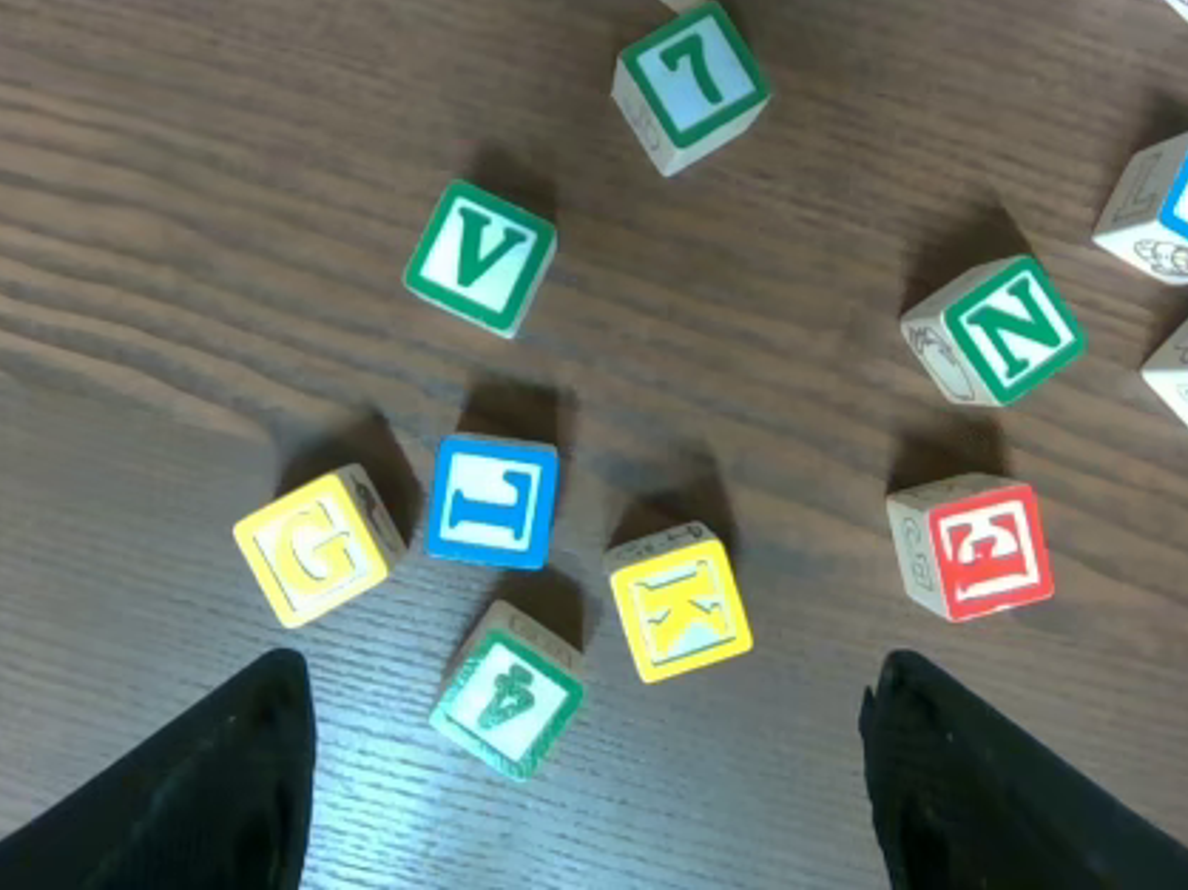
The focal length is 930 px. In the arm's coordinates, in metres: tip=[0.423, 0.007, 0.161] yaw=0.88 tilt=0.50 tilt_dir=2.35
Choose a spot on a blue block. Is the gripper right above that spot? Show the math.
Blue block: pixel (498, 473)
Spot straight below the gripper: (549, 536)
Error right in the picture ~ -0.013 m
Error up in the picture ~ 0.015 m
Picture right, in the arm's axes = (cos(yaw), sin(yaw)) = (cos(0.88), sin(0.88)) = (0.637, 0.771)
Picture up, in the arm's axes = (-sin(yaw), cos(yaw)) = (-0.771, 0.637)
Move = error right * picture right + error up * picture up = -0.013 * (0.637, 0.771) + 0.015 * (-0.771, 0.637) = (-0.020, 0.000) m
Target = tip + move = (0.423, 0.007) + (-0.020, 0.000) = (0.403, 0.007) m
Length of the move = sqrt((-0.020)**2 + 0.000**2) = 0.02000 m
Lined up (within 0.02 m)? 0.02000 >= 0.02, so no
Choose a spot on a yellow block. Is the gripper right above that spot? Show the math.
Yellow block: pixel (675, 590)
Spot straight below the gripper: (549, 536)
Error right in the picture ~ 0.032 m
Error up in the picture ~ -0.014 m
Picture right, in the arm's axes = (cos(yaw), sin(yaw)) = (cos(0.88), sin(0.88)) = (0.637, 0.771)
Picture up, in the arm's axes = (-sin(yaw), cos(yaw)) = (-0.771, 0.637)
Move = error right * picture right + error up * picture up = 0.032 * (0.637, 0.771) + (-0.014) * (-0.771, 0.637) = (0.031, 0.016) m
Target = tip + move = (0.423, 0.007) + (0.031, 0.016) = (0.454, 0.023) m
Length of the move = sqrt(0.031**2 + 0.016**2) = 0.035 m
Lined up (within 0.02 m)? 0.035 >= 0.02, so no
